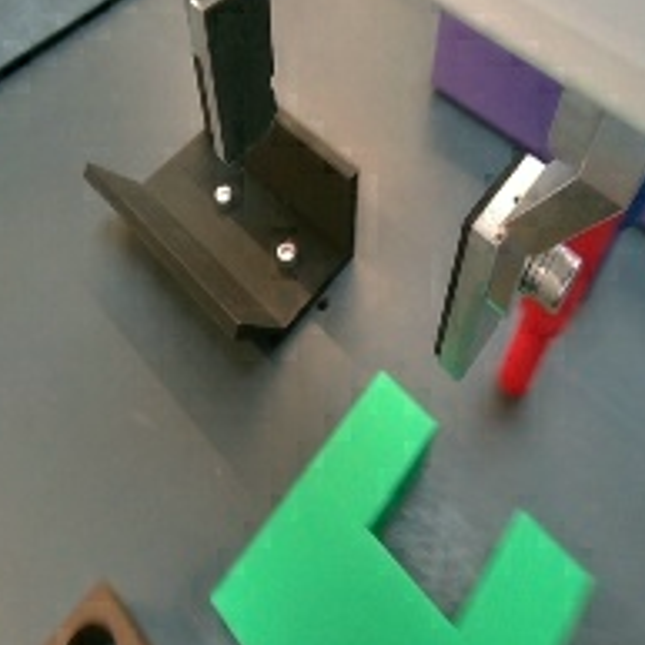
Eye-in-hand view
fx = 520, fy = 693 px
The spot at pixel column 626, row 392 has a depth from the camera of 25.7cm.
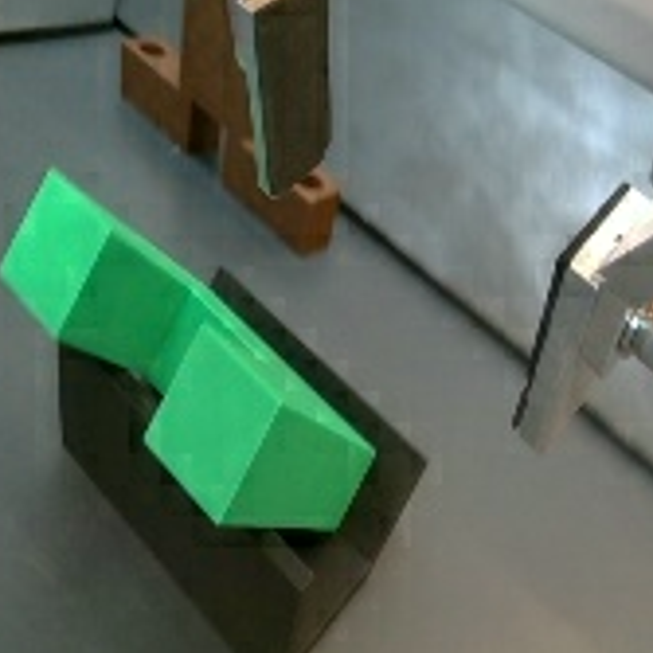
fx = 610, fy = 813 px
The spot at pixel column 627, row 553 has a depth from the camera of 29.3cm.
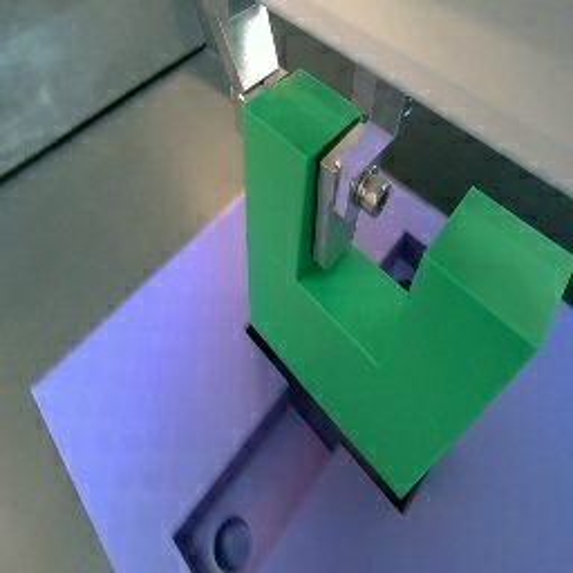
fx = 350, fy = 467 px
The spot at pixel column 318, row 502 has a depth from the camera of 15.5cm.
